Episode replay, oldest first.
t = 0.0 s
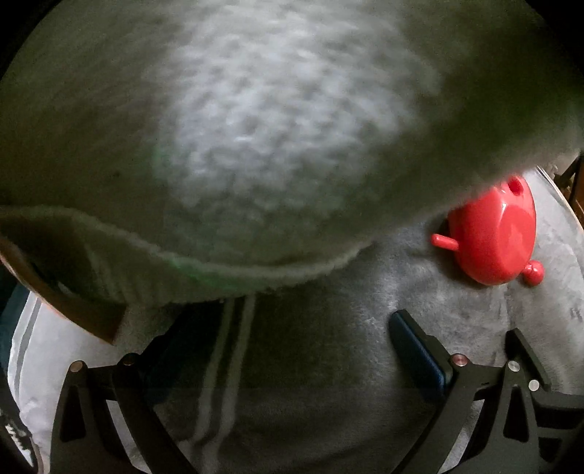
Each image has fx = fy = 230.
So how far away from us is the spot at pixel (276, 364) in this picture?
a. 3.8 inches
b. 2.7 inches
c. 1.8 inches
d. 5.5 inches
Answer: a. 3.8 inches
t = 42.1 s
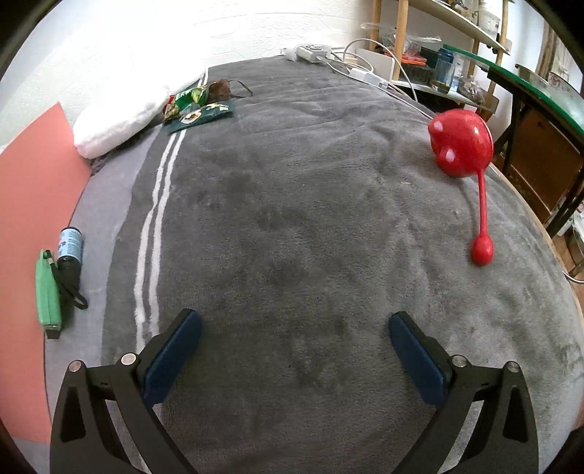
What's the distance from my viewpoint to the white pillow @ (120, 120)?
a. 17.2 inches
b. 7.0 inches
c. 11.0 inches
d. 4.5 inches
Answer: b. 7.0 inches
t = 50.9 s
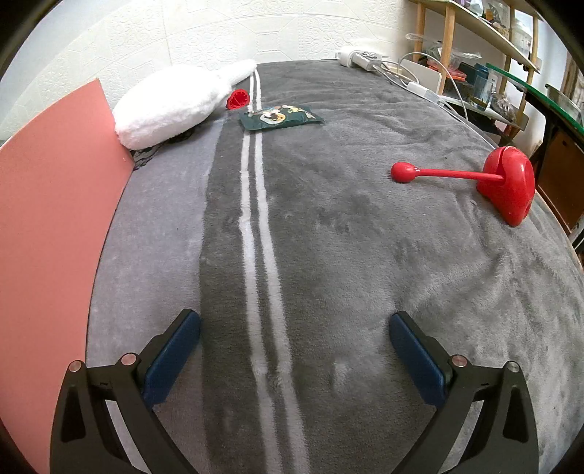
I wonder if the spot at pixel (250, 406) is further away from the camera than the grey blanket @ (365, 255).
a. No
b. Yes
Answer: a. No
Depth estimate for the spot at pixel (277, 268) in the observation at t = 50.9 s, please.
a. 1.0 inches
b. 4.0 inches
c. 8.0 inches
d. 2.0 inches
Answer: b. 4.0 inches
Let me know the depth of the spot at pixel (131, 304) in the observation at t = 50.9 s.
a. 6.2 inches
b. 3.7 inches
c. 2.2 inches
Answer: b. 3.7 inches
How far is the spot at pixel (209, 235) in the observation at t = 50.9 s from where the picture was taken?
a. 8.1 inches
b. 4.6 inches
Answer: b. 4.6 inches
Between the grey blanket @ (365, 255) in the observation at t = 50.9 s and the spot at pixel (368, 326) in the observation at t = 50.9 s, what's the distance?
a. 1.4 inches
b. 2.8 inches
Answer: a. 1.4 inches
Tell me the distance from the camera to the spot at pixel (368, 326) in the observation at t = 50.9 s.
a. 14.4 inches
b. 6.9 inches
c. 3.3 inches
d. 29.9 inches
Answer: c. 3.3 inches
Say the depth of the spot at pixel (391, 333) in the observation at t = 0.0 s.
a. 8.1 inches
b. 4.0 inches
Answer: b. 4.0 inches
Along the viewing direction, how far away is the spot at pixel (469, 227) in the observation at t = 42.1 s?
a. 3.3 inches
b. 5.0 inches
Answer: b. 5.0 inches
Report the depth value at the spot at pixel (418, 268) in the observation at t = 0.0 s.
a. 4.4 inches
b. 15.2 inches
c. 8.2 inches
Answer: a. 4.4 inches
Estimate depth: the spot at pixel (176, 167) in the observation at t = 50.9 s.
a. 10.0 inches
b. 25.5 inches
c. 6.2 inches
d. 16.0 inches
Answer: c. 6.2 inches
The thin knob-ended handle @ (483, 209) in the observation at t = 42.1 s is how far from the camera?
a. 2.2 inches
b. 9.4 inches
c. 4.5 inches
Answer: c. 4.5 inches
